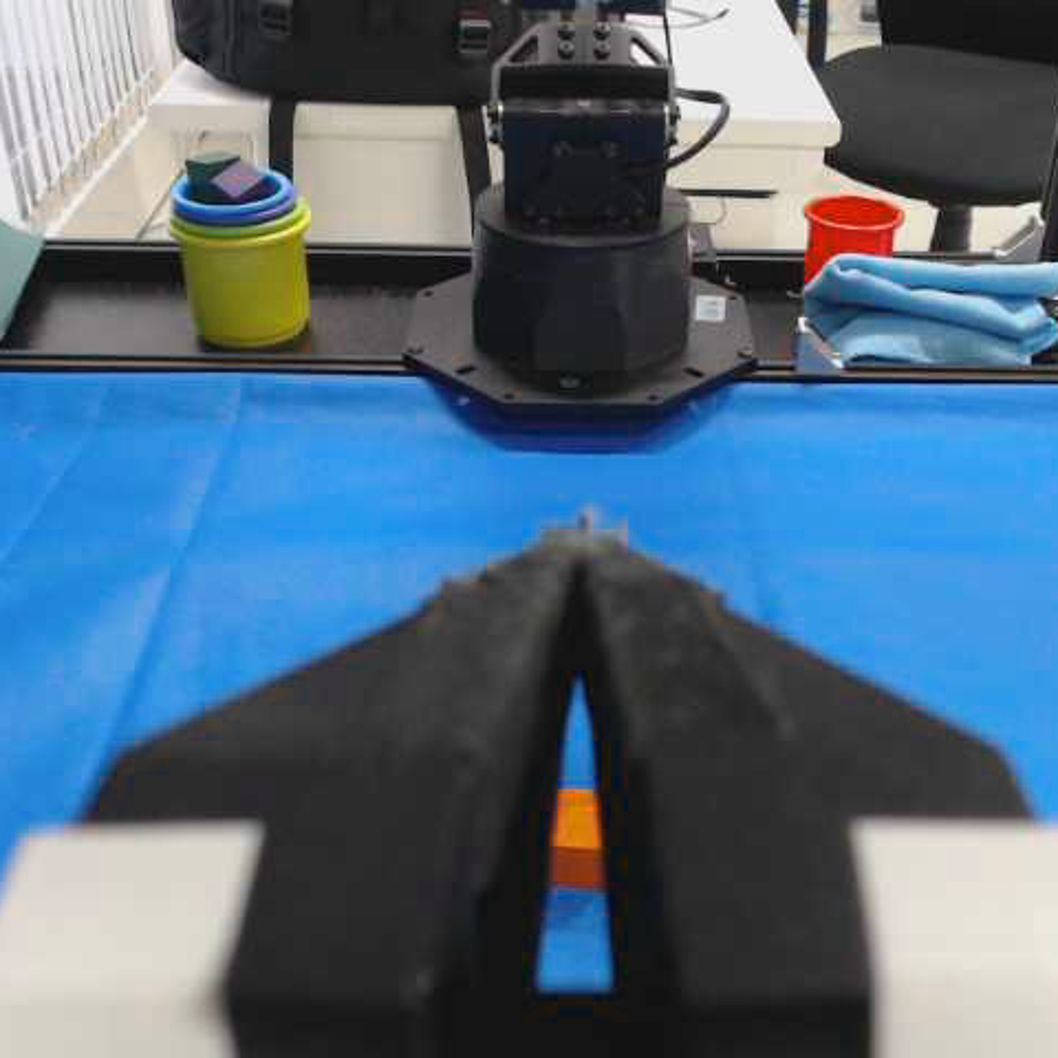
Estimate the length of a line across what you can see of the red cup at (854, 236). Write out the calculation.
Physical span: about 5.3 cm
Endpoints: (807, 236), (895, 236)
Span in the image = 895 - 807 = 88 px
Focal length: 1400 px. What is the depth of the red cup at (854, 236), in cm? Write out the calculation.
Depth = focal length * physical span / span in the image = 1400 * 5.3 / 88 = 84.3 cm
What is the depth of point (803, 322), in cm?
80.0
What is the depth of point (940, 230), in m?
1.882
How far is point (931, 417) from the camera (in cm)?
73.4
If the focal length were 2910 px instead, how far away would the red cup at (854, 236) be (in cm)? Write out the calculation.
Depth = focal length * physical span / span in the image = 2910 * 5.3 / 88 = 175.3 cm
